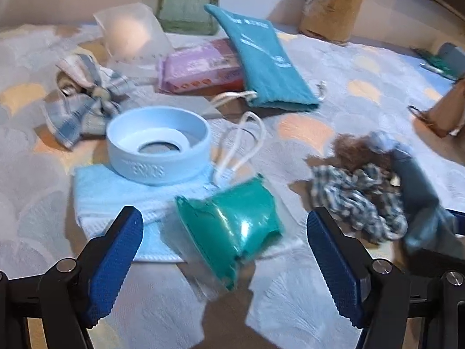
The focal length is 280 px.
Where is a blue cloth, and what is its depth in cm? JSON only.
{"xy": [271, 76], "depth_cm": 23.2}
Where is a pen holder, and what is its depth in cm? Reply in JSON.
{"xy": [333, 1], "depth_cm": 35.8}
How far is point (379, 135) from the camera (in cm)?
16.5
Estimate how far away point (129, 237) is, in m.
0.097
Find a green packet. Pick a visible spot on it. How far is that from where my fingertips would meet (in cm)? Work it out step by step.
Where the fingertips would meet: pixel (221, 211), depth ≈ 13.1 cm
Green packet: pixel (231, 225), depth ≈ 12.2 cm
Ahead = object depth - fingertip depth = 12.2 - 13.1 = -0.9 cm
Right of the fingertips ≈ 0.5 cm
Down from the fingertips ≈ 0.5 cm
Total distance = √(ahead² + right² + down²) = √((-0.9)² + 0.5² + 0.5²) = 1.1 cm
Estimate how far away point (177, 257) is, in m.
0.134
